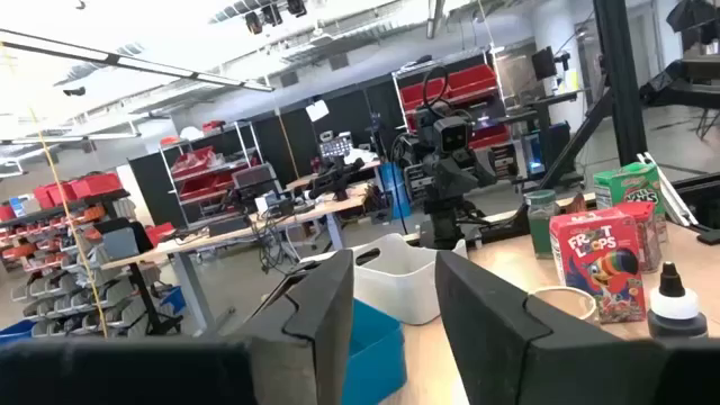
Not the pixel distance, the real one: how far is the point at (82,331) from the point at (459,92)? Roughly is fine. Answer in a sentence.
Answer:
Going straight from the point at (82,331) to the point at (459,92) covers 425 centimeters.
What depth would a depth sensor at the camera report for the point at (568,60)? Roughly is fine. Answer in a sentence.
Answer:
The z-distance from the camera to the point at (568,60) is 370 centimeters.
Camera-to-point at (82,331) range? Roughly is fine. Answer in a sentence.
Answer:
The distance between the lens and the point at (82,331) is 263 centimeters.
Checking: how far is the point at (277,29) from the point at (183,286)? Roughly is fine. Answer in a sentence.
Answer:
The actual distance between the point at (277,29) and the point at (183,286) is close to 320 centimeters.
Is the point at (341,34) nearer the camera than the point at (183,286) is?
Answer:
no
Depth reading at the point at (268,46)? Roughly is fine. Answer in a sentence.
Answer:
The range from the camera to the point at (268,46) is 468 centimeters.
